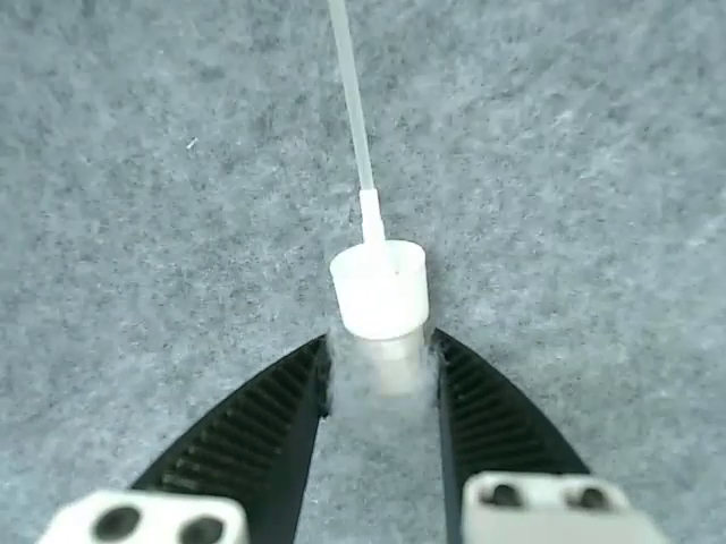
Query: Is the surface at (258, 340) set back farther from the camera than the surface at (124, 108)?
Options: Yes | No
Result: Yes
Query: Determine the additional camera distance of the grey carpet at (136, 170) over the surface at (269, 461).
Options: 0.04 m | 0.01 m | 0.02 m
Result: 0.04 m
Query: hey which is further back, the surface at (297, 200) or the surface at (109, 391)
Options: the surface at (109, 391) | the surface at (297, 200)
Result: the surface at (109, 391)
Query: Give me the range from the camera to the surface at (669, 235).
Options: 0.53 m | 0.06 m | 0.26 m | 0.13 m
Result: 0.13 m
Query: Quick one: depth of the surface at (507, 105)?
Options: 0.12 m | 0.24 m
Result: 0.12 m
